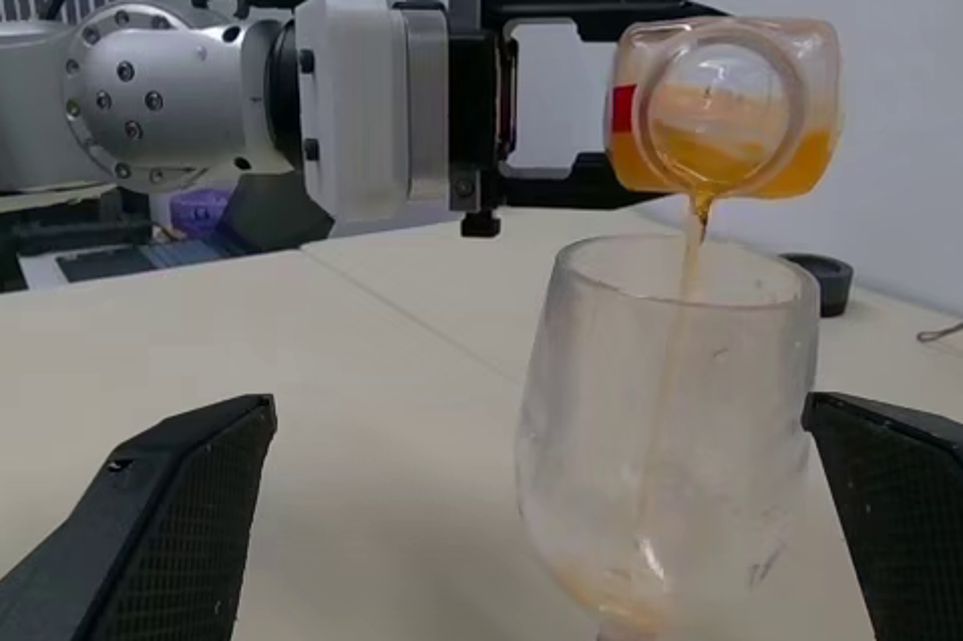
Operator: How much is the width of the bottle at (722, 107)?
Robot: 6 cm.
